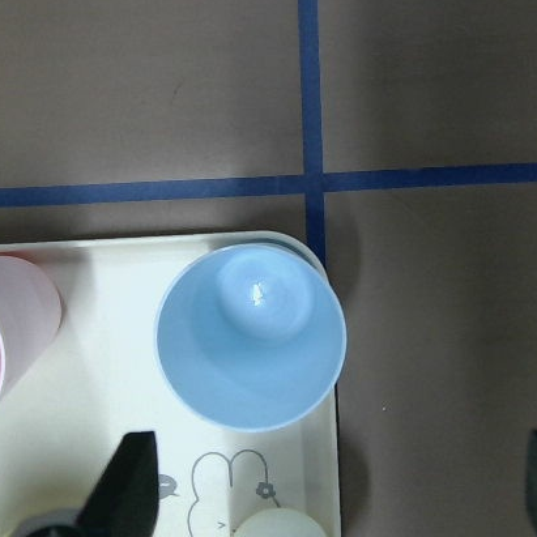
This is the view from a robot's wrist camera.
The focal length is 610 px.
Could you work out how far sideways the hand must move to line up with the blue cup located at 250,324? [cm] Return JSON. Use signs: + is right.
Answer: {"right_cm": -4.1}
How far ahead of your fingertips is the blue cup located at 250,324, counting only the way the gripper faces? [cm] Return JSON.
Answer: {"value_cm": 16.0}
